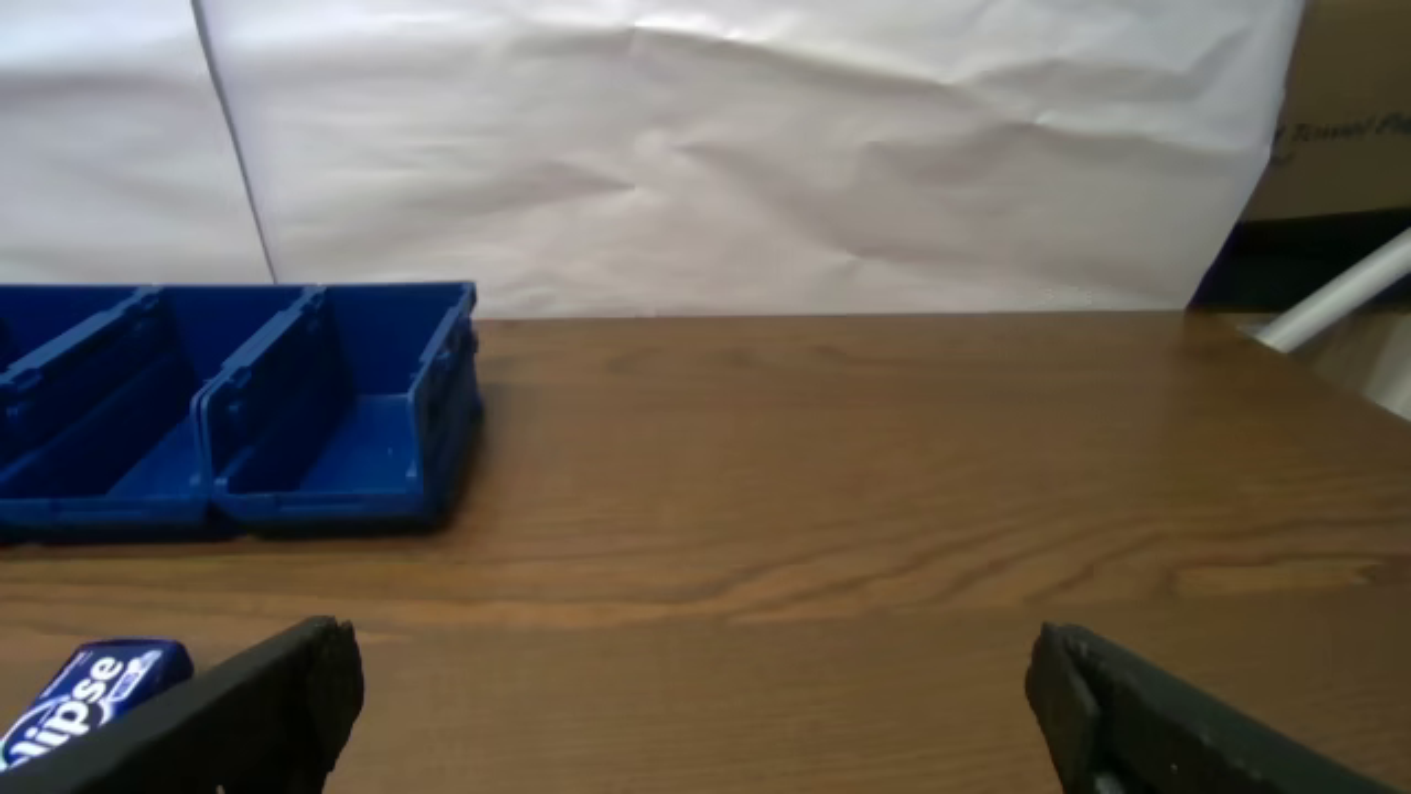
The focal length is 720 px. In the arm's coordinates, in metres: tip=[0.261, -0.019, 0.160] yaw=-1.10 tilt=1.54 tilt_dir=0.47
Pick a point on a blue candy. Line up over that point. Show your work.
Blue candy: pixel (80, 689)
Spot straight below the gripper: below the picture
Error right in the picture: about -0.217 m
Error up in the picture: about 0.092 m
Picture right, in the arm's axes = (cos(yaw), sin(yaw)) = (cos(-1.10), sin(-1.10)) = (0.454, -0.891)
Picture up, in the arm's axes = (-sin(yaw), cos(yaw)) = (0.891, 0.454)
Move = error right * picture right + error up * picture up = -0.217 * (0.454, -0.891) + 0.092 * (0.891, 0.454) = (-0.017, 0.235) m
Target = tip + move = (0.261, -0.019) + (-0.017, 0.235) = (0.244, 0.216) m
Length of the move = sqrt((-0.017)^2 + 0.235^2) = 0.236 m
Already lined up (within 0.02 m)? 0.236 >= 0.02, so no
